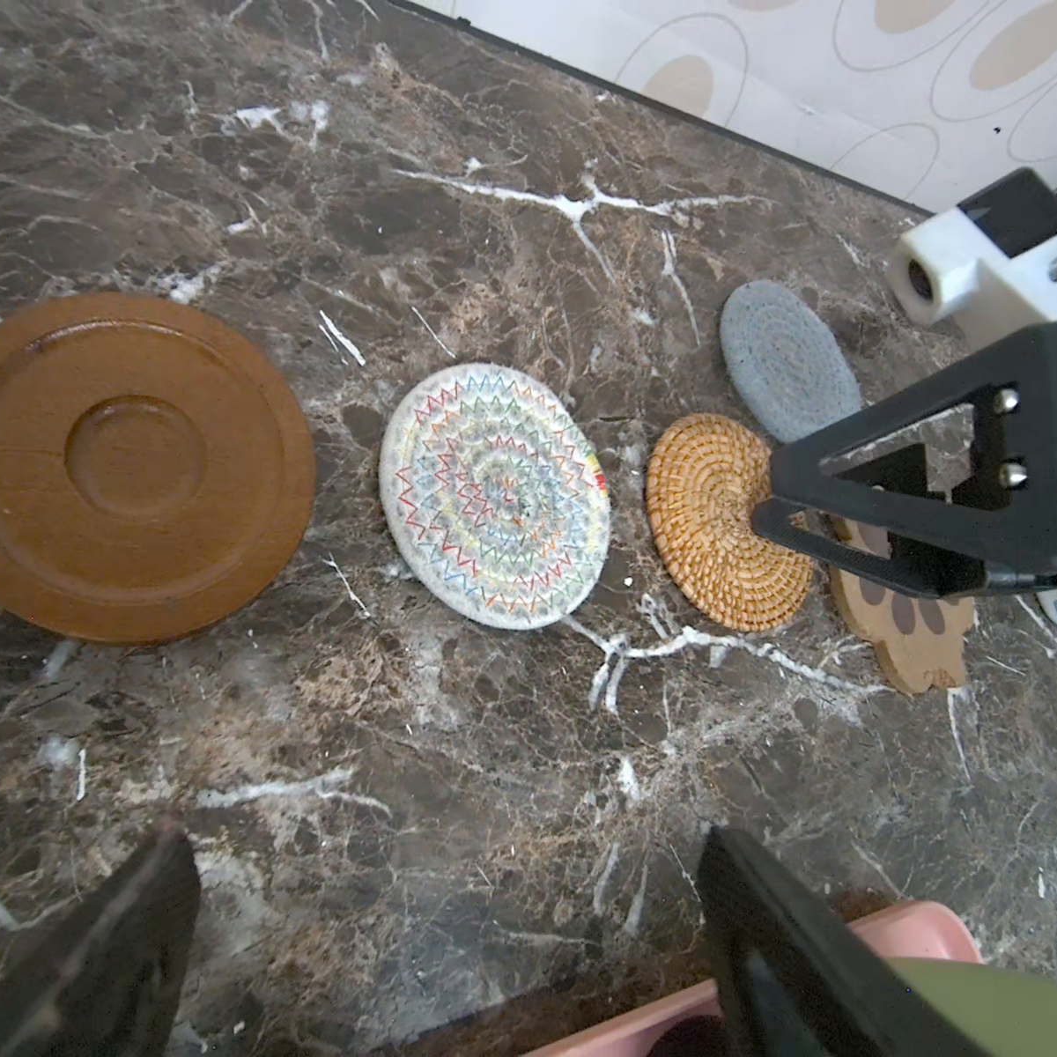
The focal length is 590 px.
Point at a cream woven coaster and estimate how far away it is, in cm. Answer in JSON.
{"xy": [495, 498], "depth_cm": 24.0}
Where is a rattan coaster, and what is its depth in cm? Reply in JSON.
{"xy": [709, 522], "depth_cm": 28.8}
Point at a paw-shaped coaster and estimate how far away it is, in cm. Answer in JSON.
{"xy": [912, 631], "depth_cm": 32.8}
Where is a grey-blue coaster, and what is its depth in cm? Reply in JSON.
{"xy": [788, 362], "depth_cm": 35.1}
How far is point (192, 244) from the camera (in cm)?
22.5
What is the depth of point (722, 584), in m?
0.281
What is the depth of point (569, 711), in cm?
23.6
